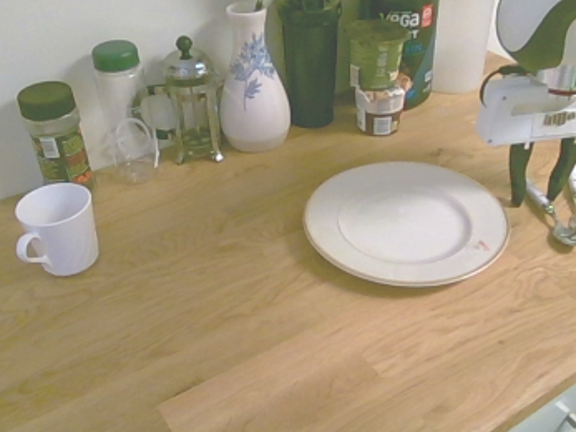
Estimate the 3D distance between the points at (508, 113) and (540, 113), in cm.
4.2
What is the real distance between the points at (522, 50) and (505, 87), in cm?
13.6
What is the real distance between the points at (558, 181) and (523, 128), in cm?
11.8
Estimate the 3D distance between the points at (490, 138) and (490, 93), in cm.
5.5
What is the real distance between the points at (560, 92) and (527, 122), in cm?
5.0
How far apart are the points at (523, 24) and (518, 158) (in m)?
0.243
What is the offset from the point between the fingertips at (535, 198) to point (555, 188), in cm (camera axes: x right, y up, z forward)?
2.6, 1.3, -0.4
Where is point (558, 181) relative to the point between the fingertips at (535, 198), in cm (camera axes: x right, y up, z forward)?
2.6, 2.2, -1.4
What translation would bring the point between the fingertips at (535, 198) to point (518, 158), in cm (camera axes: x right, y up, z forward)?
-4.0, 4.9, -5.5
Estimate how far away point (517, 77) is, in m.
0.775
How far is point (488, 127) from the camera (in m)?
0.787
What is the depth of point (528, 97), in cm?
77.6
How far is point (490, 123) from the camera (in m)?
0.784
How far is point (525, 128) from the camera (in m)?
0.799
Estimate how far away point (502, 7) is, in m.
0.648
